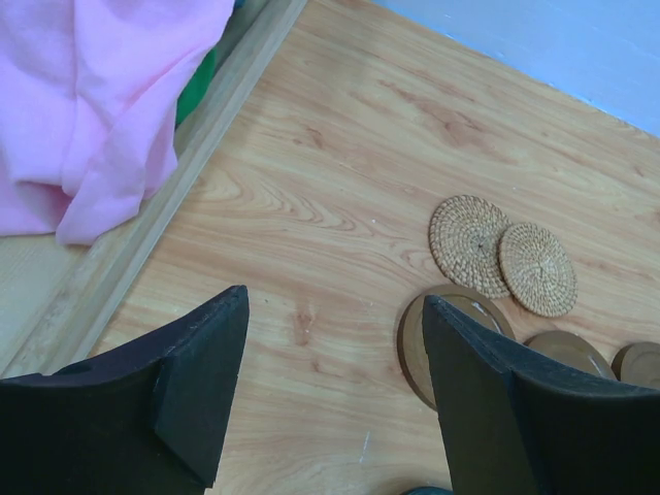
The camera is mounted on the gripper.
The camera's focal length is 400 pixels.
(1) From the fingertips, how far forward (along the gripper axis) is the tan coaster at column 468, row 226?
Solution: Around 7.5 inches
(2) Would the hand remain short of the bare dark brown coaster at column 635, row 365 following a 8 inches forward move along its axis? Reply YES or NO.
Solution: NO
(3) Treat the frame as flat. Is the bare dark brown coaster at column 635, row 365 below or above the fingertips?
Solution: Below
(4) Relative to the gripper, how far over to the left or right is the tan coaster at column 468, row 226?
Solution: 4.9 inches to the right
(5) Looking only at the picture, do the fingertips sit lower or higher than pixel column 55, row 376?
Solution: Higher
